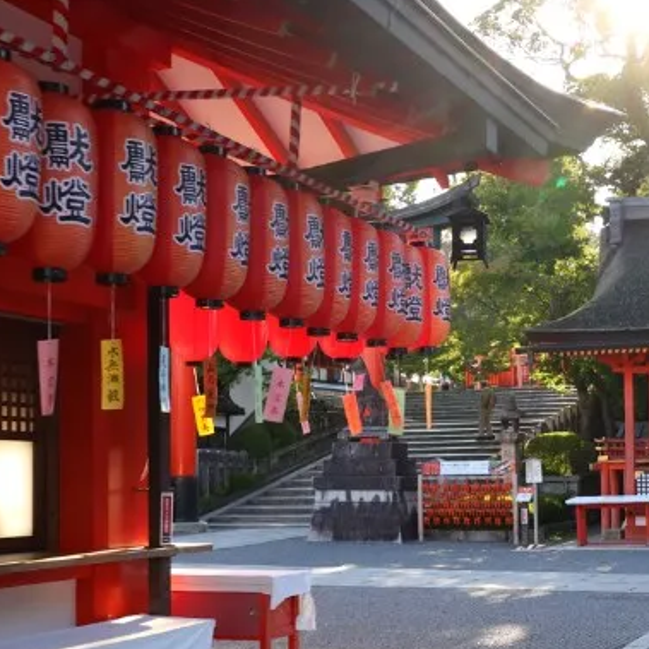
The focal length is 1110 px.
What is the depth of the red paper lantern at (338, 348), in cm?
756.6
